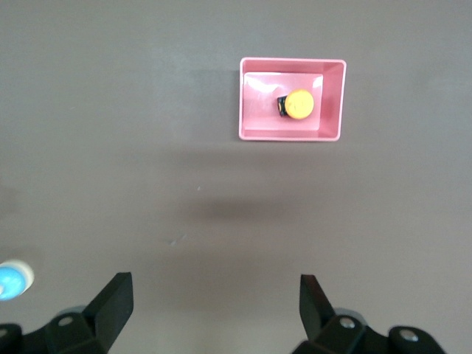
The separation between the fingertips and the yellow cap near (299, 101) measures 0.286 m.
In the photo, the pink bin near (268, 79) is found to the right of the gripper.
In the tool frame, the up-or-down offset from the tool line to the pink bin near (268, 79) is 0.181 m up.
